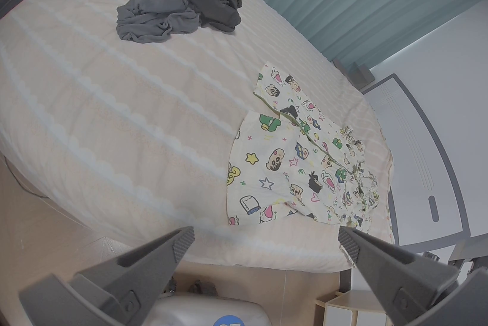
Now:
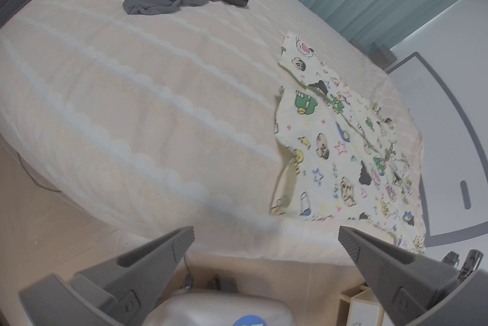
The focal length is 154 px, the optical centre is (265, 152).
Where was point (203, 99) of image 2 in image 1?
[189, 138]
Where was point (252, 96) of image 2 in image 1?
[230, 132]
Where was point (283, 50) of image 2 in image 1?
[259, 78]
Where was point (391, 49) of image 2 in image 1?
[370, 69]
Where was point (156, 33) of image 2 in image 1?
[147, 67]
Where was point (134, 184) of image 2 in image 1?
[138, 211]
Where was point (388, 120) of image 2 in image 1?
[358, 142]
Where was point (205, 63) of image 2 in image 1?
[191, 101]
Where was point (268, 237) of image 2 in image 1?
[240, 249]
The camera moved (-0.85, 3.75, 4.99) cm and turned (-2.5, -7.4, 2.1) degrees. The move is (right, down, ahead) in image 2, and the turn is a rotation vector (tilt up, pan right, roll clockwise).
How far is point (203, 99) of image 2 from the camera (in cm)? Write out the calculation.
Match in image 1: (189, 138)
Lens distortion: too large to triangulate
Depth ~ 17.4 cm
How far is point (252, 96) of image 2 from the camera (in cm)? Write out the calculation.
Match in image 1: (230, 132)
Lens distortion: small
With the camera's turn undone = (230, 132) rotated by (2.5, 7.4, -2.1) degrees = (249, 127)
Disparity in y = 127 - 96 = 31 px
Pixels from centre = 127 - 152 = -25 px
Depth = (focal length * move down - pixels from centre * move ahead) / disparity = (154 * 3.75 - (-25) * 4.99) / 31 = (577.5 - (-124.75)) / 31 = 702.25 / 31 = 22.7 cm
